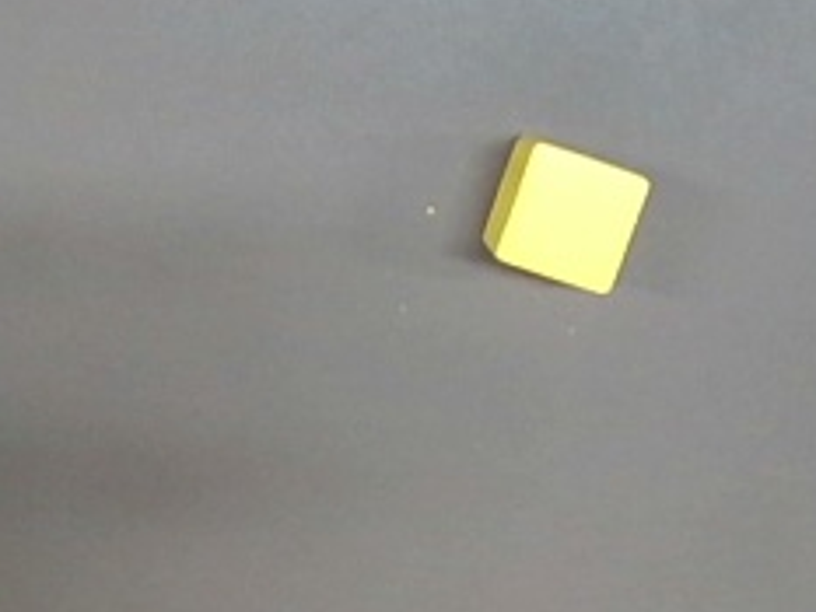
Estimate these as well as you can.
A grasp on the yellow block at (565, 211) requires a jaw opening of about 5.6cm.
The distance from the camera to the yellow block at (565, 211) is 53.9cm.
